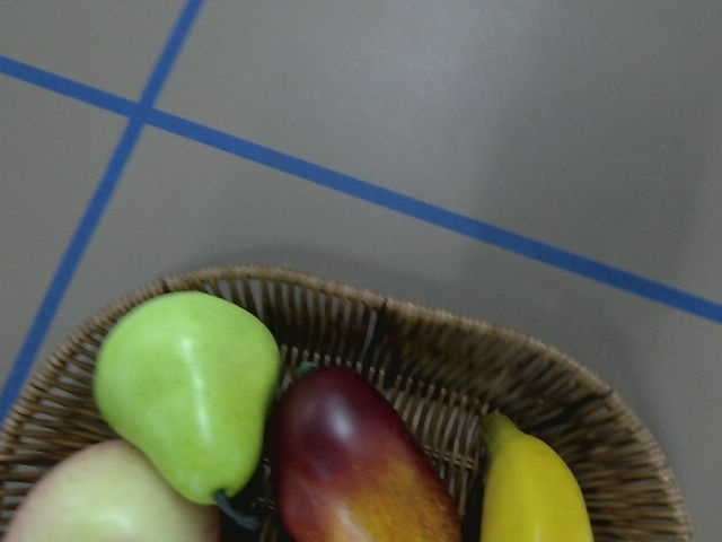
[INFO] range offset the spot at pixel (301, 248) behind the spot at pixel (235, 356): 0.07 meters
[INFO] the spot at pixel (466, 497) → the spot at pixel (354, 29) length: 0.26 meters
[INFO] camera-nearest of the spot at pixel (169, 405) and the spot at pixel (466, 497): the spot at pixel (169, 405)
